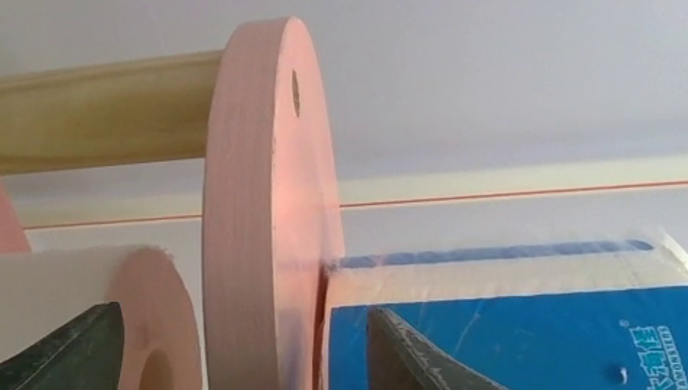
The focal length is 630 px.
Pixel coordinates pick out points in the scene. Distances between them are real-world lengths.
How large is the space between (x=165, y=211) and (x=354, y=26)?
8.71 inches

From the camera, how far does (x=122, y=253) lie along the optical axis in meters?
0.207

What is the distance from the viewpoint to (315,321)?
17.2 cm

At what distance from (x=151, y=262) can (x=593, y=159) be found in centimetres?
38.4

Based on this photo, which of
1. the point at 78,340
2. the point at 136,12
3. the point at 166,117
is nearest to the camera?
the point at 78,340

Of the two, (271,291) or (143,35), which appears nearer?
(271,291)

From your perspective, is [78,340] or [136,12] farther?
[136,12]

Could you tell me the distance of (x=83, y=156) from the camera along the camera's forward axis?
168 millimetres

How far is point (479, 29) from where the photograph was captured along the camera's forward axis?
43.2cm

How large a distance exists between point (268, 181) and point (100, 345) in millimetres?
48

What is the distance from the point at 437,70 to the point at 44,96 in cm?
32.8

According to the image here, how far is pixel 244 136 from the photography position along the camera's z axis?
136mm

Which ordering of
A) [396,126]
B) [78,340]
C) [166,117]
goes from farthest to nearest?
[396,126] > [166,117] > [78,340]

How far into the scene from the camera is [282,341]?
131 mm

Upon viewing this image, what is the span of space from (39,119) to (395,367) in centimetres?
11.8

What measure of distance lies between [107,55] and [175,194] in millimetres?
129

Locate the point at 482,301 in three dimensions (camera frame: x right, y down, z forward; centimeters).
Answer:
(3.7, 2.9, 17.5)

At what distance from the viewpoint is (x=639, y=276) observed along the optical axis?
0.583ft

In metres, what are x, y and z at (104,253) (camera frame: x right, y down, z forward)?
(-0.083, 0.020, 0.208)

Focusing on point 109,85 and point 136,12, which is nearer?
point 109,85

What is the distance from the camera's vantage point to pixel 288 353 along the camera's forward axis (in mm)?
135

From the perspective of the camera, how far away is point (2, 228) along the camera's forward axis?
0.283 m

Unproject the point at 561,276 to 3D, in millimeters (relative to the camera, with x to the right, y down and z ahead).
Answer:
(60, 23, 181)
